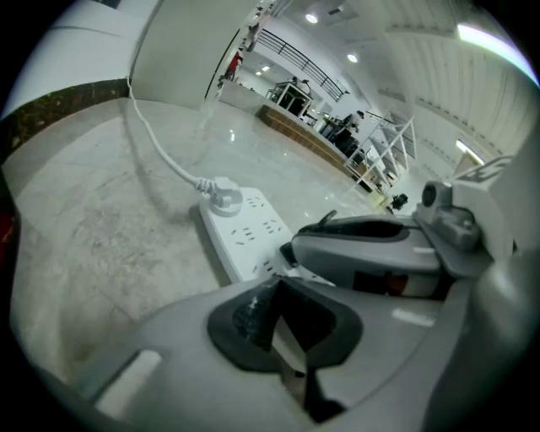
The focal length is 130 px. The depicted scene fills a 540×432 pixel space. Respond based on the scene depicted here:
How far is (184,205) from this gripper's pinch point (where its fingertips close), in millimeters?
145

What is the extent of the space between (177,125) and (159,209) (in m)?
0.339

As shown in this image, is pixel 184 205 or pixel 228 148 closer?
pixel 184 205

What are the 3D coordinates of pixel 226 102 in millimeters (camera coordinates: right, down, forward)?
(-610, -1434, 1260)

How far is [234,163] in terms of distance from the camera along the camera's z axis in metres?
0.282

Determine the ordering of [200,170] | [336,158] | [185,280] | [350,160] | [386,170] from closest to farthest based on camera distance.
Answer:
[185,280], [200,170], [336,158], [350,160], [386,170]

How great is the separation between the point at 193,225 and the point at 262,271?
0.318ft

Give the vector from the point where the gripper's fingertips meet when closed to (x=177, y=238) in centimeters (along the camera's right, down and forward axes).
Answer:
(-11.2, -2.7, 0.6)

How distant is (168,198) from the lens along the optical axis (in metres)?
0.136

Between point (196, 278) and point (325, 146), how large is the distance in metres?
2.214

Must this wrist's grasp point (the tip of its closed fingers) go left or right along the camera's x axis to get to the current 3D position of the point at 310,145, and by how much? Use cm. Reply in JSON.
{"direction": "right", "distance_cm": 44.7}

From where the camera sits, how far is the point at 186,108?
0.434m

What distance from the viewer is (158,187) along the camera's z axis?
13.5 cm

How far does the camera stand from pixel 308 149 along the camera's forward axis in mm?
1431

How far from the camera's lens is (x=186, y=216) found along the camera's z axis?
0.138 meters

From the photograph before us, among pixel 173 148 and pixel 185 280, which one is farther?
pixel 173 148

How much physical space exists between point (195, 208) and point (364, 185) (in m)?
3.503

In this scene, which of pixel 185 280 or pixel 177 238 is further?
pixel 177 238

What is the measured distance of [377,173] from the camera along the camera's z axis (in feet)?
8.052

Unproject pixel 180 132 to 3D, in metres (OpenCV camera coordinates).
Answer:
(-0.246, -0.215, 0.257)

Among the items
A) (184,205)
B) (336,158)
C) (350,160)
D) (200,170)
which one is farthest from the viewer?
(350,160)

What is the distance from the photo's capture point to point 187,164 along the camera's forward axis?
0.646 feet

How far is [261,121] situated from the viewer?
4.103 feet

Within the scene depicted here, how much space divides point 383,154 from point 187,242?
3.017 metres

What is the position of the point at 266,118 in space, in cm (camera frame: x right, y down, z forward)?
(-8.9, -108.0, 123.5)

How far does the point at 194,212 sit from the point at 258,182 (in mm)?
162
